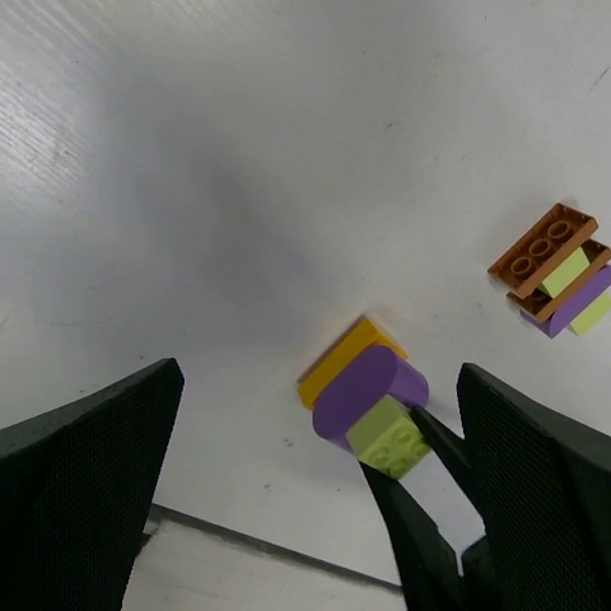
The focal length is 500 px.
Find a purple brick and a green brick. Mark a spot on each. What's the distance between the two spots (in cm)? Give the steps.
Purple brick: pixel (379, 372), depth ≈ 27.0 cm
Green brick: pixel (385, 438), depth ≈ 25.4 cm
Gap in the image plane ≈ 3.2 cm
Depth gap = 27.0 - 25.4 = 1.6 cm
Distance = √(gap in the image plane² + depth gap²) = √(3.2² + 1.6²) = 3.6 cm
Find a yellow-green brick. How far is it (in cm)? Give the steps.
Location: (597, 311)
Opposite edges: (573, 332), (610, 298)
Size in pixels = √((610 - 573)² + (332 - 298)²) = 50 px
Real size ≈ 3.3 cm
Distance from the camera = focal length × real size / size in pixels = 500 × 3.3 / 50 = 33.0 cm
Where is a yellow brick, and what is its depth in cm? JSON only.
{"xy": [362, 336], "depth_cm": 30.1}
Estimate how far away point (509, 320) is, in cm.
35.8
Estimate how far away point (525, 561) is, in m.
0.094
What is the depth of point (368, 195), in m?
0.276
